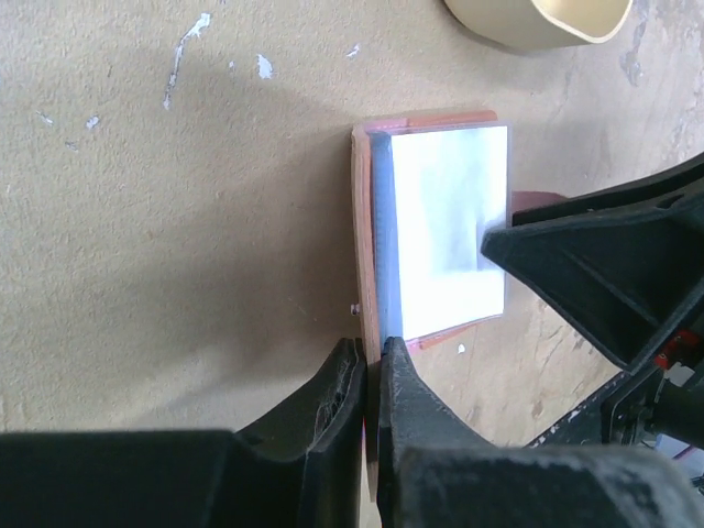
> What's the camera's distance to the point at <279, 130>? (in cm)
16.1
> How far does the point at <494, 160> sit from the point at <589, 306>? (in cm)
7.9
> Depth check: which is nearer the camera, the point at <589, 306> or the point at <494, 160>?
point at <589, 306>
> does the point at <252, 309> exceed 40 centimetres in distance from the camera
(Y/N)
N.
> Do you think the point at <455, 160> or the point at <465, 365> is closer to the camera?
point at <455, 160>
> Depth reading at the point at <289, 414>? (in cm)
8.5
